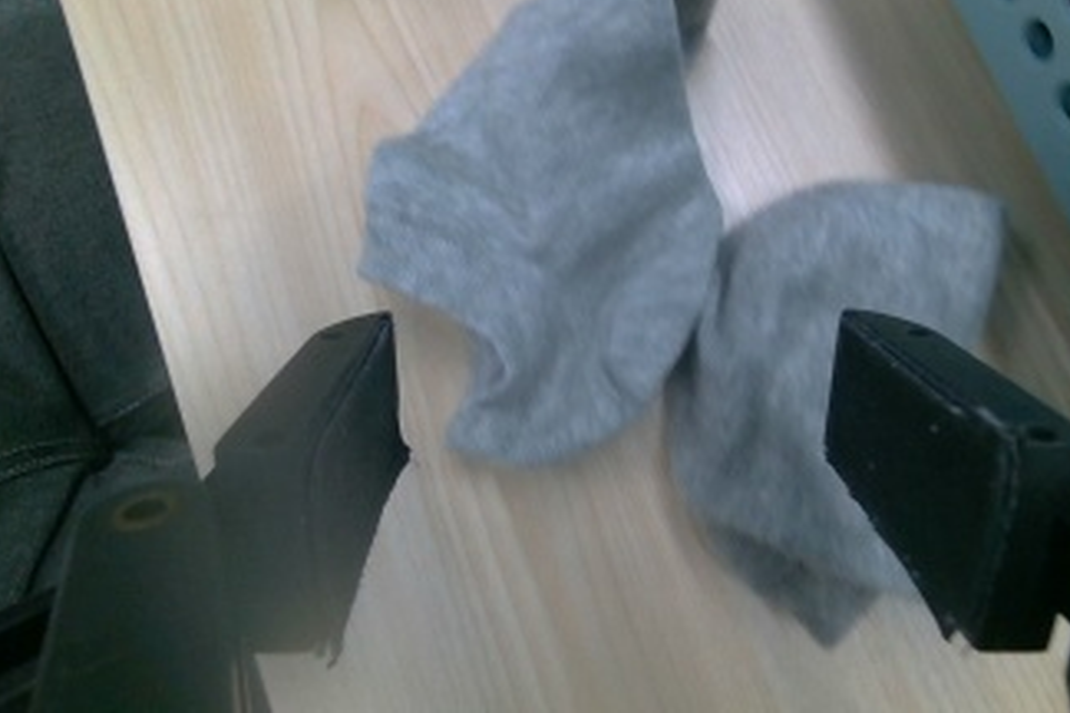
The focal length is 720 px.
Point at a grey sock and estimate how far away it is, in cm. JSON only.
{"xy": [543, 212], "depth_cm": 15.1}
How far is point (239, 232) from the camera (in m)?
0.18
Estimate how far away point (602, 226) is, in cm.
15.3
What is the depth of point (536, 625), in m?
0.16
